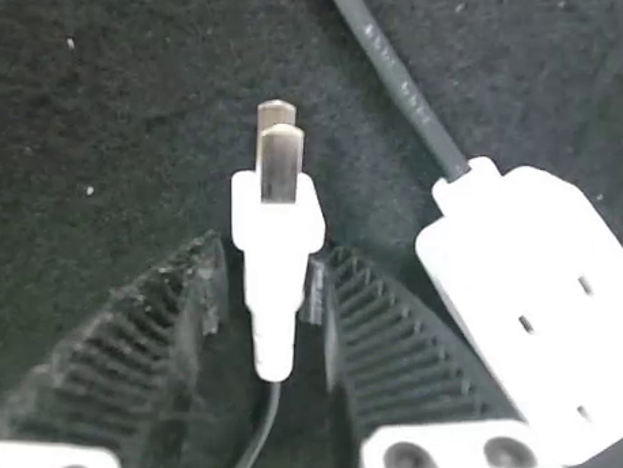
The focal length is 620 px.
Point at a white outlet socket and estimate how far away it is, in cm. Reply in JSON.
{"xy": [557, 314], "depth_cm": 10.5}
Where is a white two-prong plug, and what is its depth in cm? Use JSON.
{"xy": [276, 211], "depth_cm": 10.3}
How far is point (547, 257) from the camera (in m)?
0.104
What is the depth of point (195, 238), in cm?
11.9
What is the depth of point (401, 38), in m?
0.111
